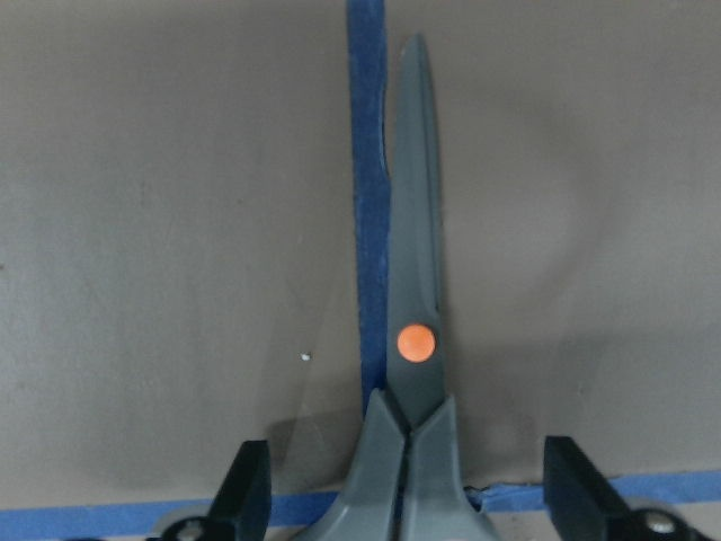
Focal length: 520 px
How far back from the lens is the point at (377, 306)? The point at (377, 306) sits 0.148m from the camera.
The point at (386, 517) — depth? The distance between the lens and the point at (386, 517) is 0.149m.
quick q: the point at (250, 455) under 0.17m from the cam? Yes.
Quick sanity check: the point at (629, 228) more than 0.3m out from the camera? No.
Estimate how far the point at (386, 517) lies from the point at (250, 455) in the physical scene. A string stretched from the point at (250, 455) to the point at (386, 517) would measure 0.044m.
